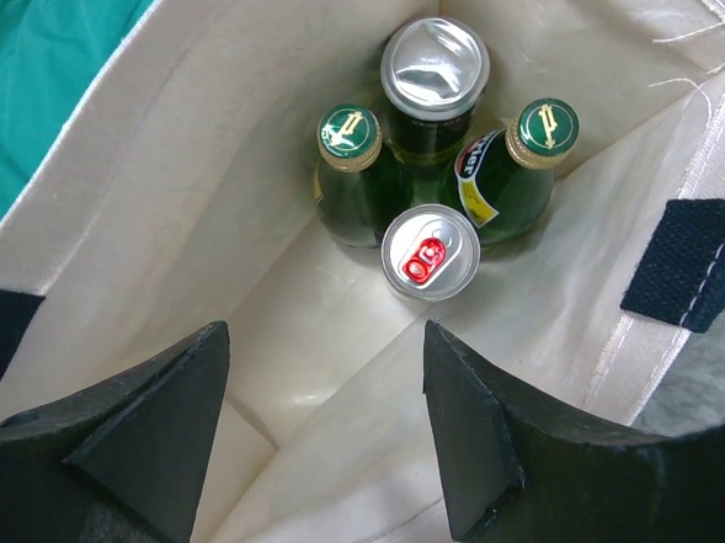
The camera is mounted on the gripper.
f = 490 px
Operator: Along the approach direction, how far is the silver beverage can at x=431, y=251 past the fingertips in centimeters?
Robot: 9.2 centimeters
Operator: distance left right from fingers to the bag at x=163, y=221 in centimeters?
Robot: left by 7.8 centimeters
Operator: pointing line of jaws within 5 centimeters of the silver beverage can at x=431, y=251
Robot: nope
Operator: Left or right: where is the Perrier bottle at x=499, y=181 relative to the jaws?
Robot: right
